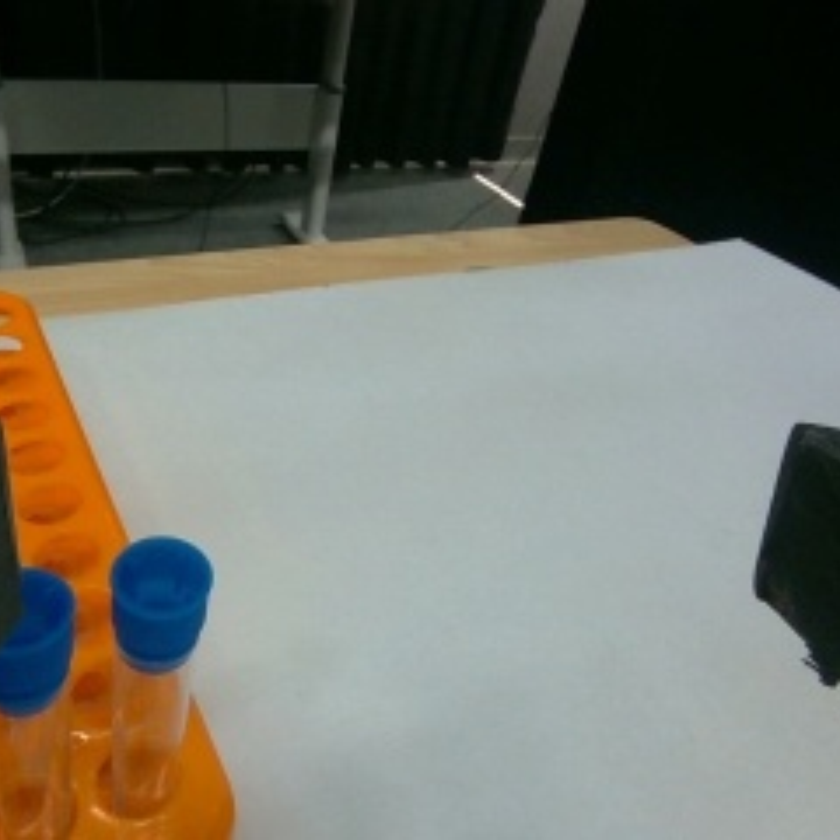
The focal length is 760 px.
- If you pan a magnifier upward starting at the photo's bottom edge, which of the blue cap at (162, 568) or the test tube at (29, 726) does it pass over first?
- the test tube
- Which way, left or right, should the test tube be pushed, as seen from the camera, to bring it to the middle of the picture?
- right
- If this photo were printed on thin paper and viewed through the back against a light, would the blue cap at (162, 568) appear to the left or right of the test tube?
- left
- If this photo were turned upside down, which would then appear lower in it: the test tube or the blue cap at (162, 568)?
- the blue cap
